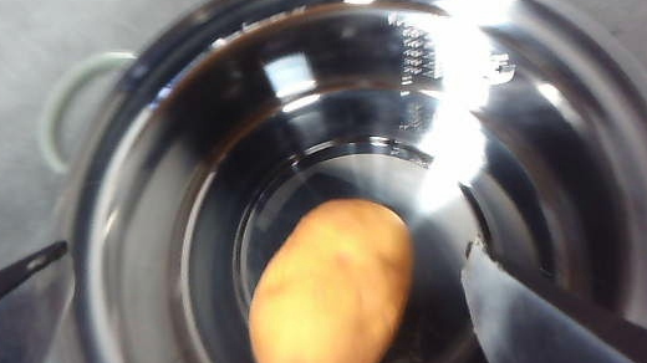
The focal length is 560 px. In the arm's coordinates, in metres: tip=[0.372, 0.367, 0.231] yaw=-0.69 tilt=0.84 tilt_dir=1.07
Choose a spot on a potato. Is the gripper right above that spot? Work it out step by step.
Potato: pixel (334, 301)
Where the gripper would land: (316, 321)
Gap right in the picture ≈ 0.007 m
Gap up in the picture ≈ 0.007 m
Picture right, in the arm's axes = (cos(yaw), sin(yaw)) = (cos(-0.69), sin(-0.69)) = (0.771, -0.637)
Picture up, in the arm's axes = (-sin(yaw), cos(yaw)) = (0.637, 0.771)
Move = gap right × picture right + gap up × picture up = 0.007 × (0.771, -0.637) + 0.007 × (0.637, 0.771) = (0.010, 0.001) m
Goal = tip + move = (0.372, 0.367) + (0.010, 0.001) = (0.382, 0.368) m
Distance to move = √(0.010² + 0.001²) = 0.010 m
Lined up (within 0.02 m)? 0.010 < 0.02, so yes
